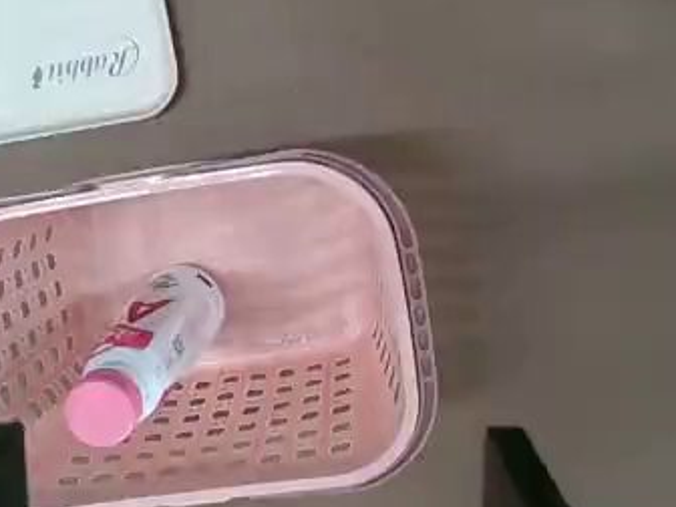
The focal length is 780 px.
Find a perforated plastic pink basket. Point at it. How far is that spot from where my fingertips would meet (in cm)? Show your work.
Where the fingertips would meet: at (260, 437), depth ≈ 15.6 cm
Perforated plastic pink basket: at (278, 409), depth ≈ 54.3 cm
Forward = object depth - fingertip depth = 54.3 - 15.6 = 38.7 cm
Right of the fingertips ≈ -0.8 cm
Down from the fingertips ≈ 10.6 cm
Distance = √(forward² + right² + down²) = √(38.7² + (-0.8)² + 10.6²) = 40.1 cm
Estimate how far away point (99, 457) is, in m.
0.519
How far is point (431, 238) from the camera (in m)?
0.595
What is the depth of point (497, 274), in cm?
59.5
